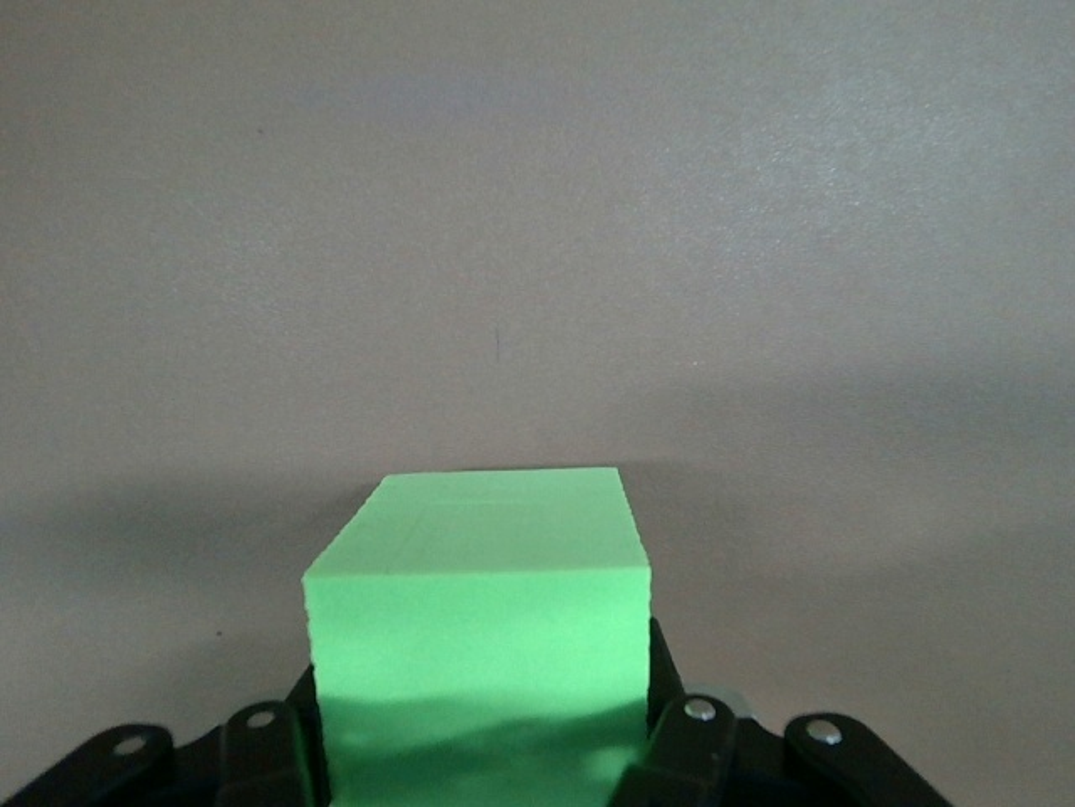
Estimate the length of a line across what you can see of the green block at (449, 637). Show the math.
True size ≈ 5.9 cm
Opposite edges: (311, 637), (647, 637)
Size in pixels = 647 - 311 = 336 px
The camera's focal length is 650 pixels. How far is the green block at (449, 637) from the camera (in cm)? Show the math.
Depth = focal length × true size / size in pixels = 650 × 5.9 / 336 = 11.4 cm
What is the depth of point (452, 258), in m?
0.187
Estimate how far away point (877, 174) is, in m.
0.185
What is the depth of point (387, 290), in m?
0.188
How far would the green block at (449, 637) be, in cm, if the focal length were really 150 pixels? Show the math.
Depth = focal length × true size / size in pixels = 150 × 5.9 / 336 = 2.6 cm
